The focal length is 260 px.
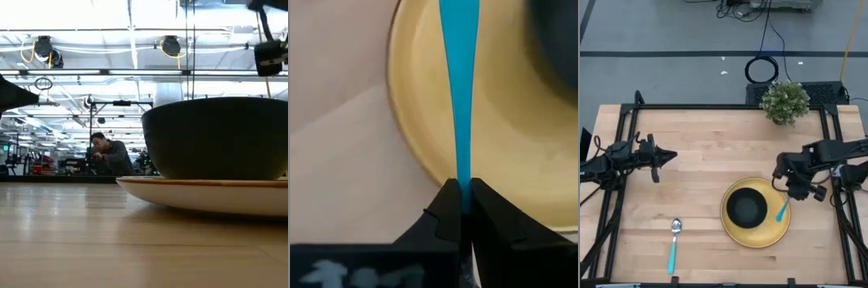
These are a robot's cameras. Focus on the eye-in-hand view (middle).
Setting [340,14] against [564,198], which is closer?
[564,198]

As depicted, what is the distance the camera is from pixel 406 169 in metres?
0.23

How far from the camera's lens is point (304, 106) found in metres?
0.23

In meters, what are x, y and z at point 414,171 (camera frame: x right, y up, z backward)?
(-0.017, -0.024, -0.225)

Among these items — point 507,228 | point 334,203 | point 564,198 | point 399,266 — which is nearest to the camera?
point 399,266

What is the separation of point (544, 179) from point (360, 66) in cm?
18.4

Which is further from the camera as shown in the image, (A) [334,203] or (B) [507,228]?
(A) [334,203]

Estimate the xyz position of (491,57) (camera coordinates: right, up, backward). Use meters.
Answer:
(0.049, 0.074, -0.218)

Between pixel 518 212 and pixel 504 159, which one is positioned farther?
pixel 504 159

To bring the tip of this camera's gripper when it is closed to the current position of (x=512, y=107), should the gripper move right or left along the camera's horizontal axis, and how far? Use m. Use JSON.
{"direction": "right", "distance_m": 0.053}

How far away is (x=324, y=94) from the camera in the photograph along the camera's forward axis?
0.23m

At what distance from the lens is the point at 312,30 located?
0.767ft

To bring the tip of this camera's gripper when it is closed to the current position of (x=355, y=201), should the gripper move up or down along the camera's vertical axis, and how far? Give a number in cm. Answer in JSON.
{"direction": "down", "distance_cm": 3.1}

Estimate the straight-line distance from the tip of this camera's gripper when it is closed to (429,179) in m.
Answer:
0.12

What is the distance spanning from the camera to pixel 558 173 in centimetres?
20.9

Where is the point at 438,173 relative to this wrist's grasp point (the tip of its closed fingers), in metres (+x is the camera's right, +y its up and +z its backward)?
(-0.009, -0.004, -0.096)

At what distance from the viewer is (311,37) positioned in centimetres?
23.3

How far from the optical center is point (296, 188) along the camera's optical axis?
0.23 metres

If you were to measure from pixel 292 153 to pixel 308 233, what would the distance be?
71 mm

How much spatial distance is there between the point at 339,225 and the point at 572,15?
0.831 ft

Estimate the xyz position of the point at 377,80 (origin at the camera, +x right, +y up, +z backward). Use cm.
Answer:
(-5.0, 5.6, -23.0)

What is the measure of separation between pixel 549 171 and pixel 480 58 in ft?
0.36

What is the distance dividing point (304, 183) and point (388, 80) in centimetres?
11.7

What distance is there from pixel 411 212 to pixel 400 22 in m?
0.16

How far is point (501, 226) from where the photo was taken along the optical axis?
65 millimetres

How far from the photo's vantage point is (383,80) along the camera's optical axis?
0.754 ft

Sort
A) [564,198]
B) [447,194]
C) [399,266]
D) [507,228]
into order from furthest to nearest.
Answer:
[564,198] → [447,194] → [507,228] → [399,266]
